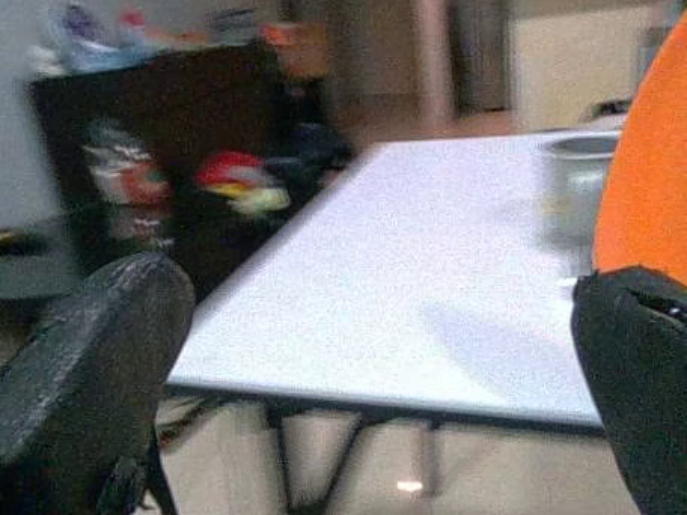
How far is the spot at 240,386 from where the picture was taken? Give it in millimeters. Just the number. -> 400
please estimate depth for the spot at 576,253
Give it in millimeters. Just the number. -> 499
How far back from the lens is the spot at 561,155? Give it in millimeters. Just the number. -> 496
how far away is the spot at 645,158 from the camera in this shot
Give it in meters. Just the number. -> 0.231
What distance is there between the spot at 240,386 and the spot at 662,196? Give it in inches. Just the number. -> 10.7
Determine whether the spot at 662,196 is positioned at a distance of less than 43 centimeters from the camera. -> Yes
